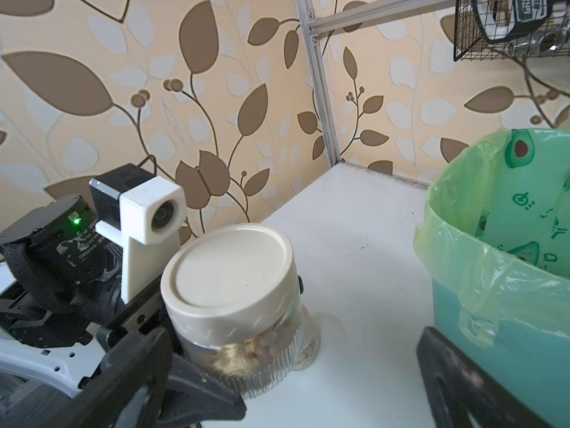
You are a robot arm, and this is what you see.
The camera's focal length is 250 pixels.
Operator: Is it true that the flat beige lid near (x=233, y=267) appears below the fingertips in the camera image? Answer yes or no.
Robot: No
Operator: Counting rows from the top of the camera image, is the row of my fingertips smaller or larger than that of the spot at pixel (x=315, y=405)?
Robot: Smaller
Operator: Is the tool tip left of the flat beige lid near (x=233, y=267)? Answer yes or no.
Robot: No
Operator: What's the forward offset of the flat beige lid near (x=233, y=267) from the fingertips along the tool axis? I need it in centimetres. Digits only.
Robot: 5.4
